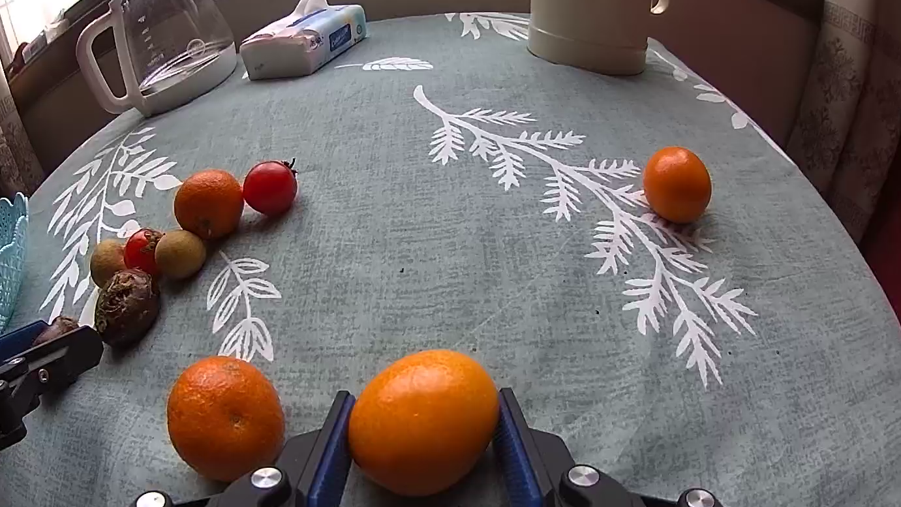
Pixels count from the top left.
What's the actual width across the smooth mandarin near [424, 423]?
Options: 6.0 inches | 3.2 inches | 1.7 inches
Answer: 1.7 inches
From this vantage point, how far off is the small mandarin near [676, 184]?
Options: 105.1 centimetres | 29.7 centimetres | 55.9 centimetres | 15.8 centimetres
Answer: 15.8 centimetres
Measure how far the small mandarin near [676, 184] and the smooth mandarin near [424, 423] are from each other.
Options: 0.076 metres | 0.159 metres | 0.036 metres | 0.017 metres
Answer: 0.159 metres
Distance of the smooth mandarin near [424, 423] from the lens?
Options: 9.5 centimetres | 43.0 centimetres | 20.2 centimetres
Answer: 9.5 centimetres
